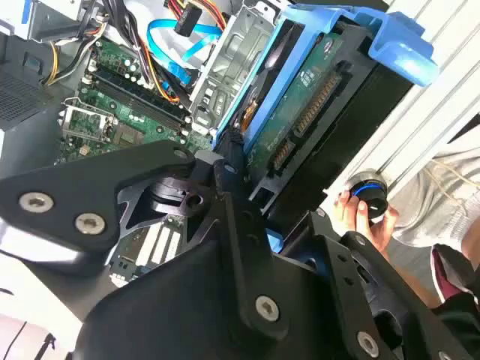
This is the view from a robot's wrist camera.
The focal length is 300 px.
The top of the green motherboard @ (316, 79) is 33.5 cm above the table.
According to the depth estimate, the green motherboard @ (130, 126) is 45.5 cm from the camera.
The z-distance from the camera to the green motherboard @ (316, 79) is 10.7 cm.
